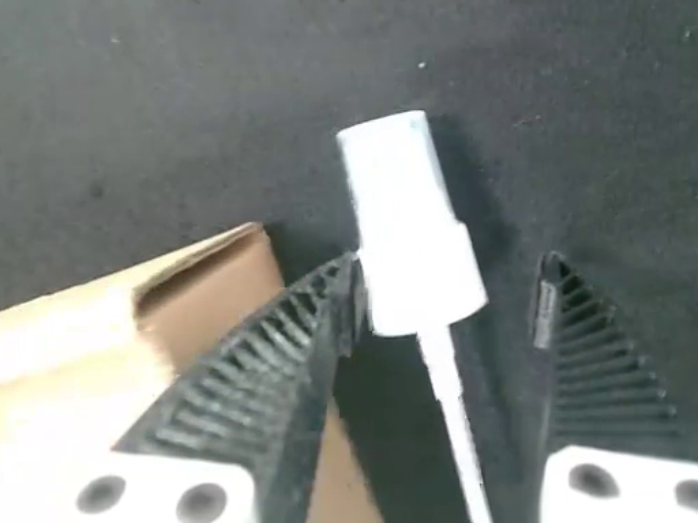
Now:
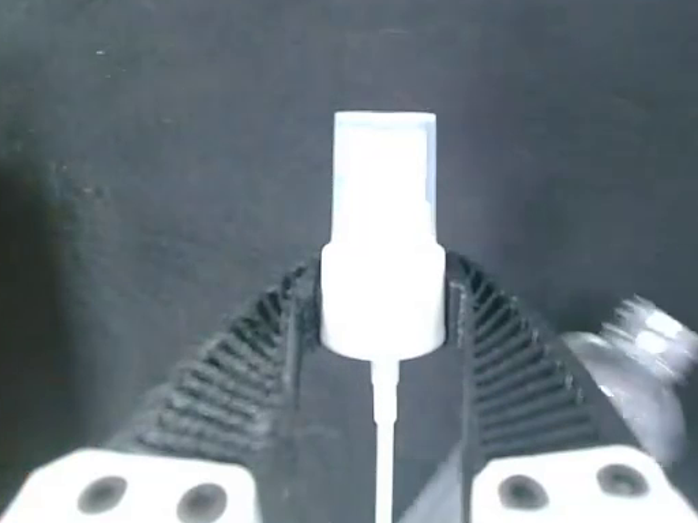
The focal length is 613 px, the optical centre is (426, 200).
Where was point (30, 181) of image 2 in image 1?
[343, 233]
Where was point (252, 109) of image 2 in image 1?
[570, 67]
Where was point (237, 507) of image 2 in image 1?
on the gripper
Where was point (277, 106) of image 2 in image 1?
[600, 52]
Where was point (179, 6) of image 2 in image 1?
out of view
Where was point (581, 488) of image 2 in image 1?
on the gripper
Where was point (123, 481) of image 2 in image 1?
on the gripper
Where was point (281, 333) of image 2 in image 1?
on the gripper
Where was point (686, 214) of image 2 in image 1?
out of view
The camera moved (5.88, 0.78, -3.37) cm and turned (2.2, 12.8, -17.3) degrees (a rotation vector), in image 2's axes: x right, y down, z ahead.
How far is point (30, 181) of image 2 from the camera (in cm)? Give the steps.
In image 1: (343, 233)
Lens distortion: small
With the camera's turn undone = (343, 233) rotated by (-2.2, -12.8, 17.3) degrees = (188, 210)
Parallax in x = 188 - 30 = 158 px
Pixels from centre = 188 - 426 = -238 px
Depth = (focal length * move right - pixels from centre * move ahead) / parallax = (613 * 5.88 - (-238) * (-3.37)) / 158 = (3604.44 - 802.06) / 158 = 2802.38 / 158 = 17.7 cm
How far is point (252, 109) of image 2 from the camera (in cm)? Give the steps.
In image 1: (570, 67)
Lens distortion: small
With the camera's turn undone = (570, 67) rotated by (-2.2, -12.8, 17.3) degrees = (460, 122)
Parallax in x = 460 - 252 = 208 px
Pixels from centre = 460 - 426 = 34 px
Depth = (focal length * move right - pixels from centre * move ahead) / parallax = (613 * 5.88 - 34 * (-3.37)) / 208 = (3604.44 - (-114.58)) / 208 = 3719.02 / 208 = 17.9 cm
